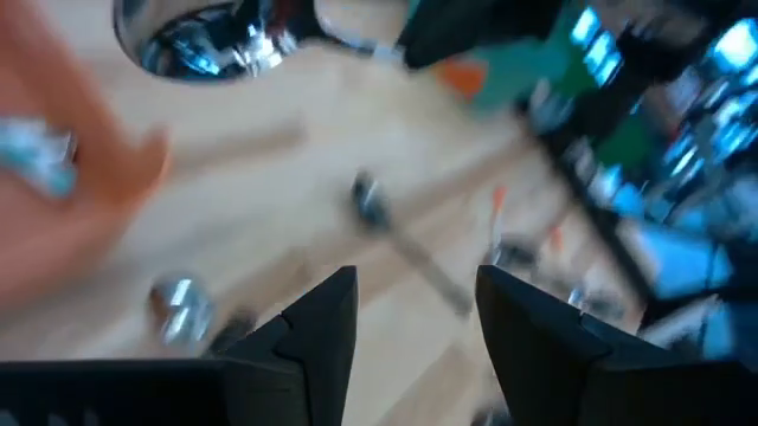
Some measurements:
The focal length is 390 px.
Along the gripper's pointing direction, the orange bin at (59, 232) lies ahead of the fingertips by 0.140 m.
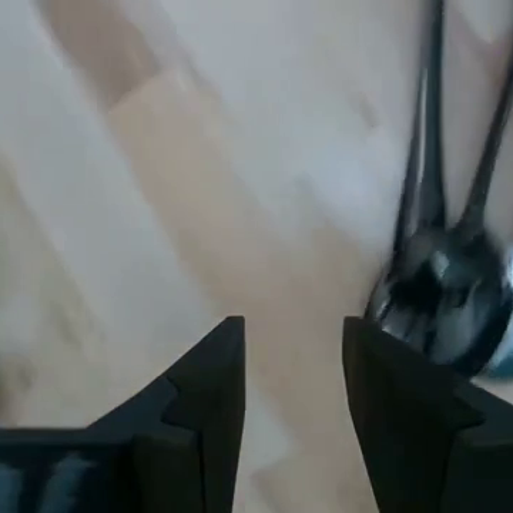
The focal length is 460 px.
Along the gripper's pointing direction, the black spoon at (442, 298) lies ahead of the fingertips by 0.044 m.
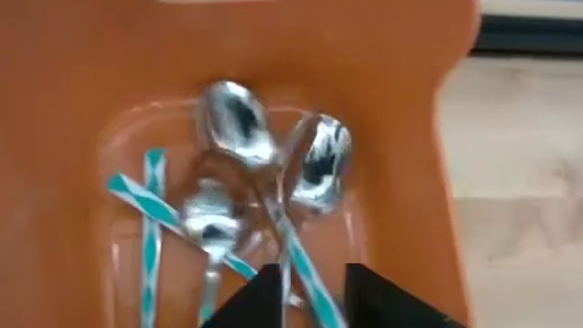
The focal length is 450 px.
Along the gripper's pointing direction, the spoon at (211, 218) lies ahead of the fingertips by 0.124 m.
